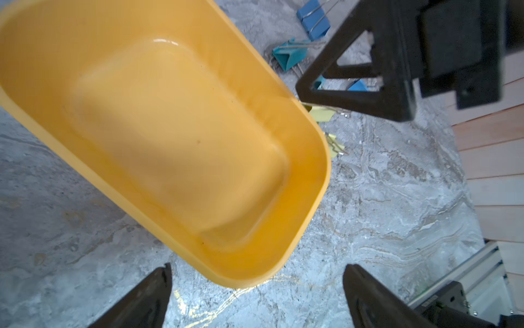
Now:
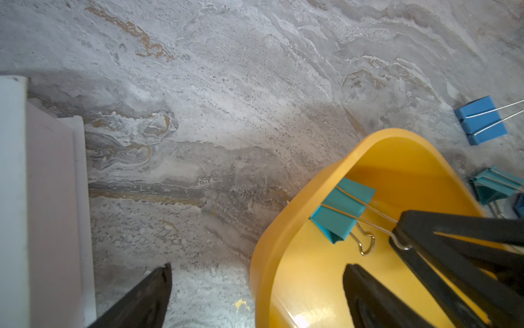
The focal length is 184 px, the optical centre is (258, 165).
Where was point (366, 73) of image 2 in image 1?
out of view
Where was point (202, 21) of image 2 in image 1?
out of view
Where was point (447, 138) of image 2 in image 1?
[283, 29]
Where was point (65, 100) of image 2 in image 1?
out of view
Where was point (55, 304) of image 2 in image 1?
out of view
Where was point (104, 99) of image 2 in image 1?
out of view
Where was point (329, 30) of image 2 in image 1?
out of view
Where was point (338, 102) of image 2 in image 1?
out of view
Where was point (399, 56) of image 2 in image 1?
out of view
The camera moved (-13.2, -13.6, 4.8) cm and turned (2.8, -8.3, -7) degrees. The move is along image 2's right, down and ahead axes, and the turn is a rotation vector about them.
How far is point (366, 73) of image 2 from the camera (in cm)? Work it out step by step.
Same point in image 1: out of view, so can't triangulate
Estimated depth ≈ 20.5 cm
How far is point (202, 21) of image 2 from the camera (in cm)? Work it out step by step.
Same point in image 1: out of view, so can't triangulate
Estimated depth ≈ 16.2 cm
